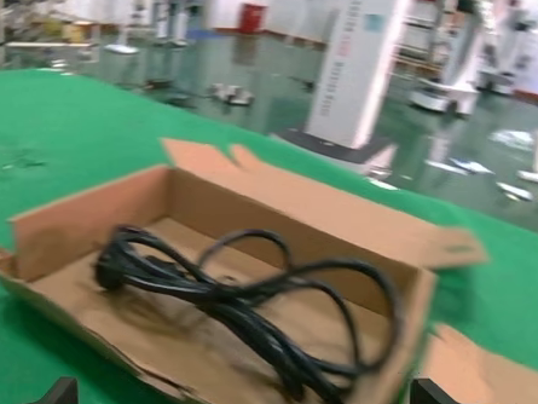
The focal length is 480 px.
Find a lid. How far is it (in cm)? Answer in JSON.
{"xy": [387, 231], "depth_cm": 46.7}
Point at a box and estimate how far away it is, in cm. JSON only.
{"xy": [183, 353], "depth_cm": 30.7}
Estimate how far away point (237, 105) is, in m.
4.051
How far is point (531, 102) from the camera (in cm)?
573.8
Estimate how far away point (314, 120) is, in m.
2.522
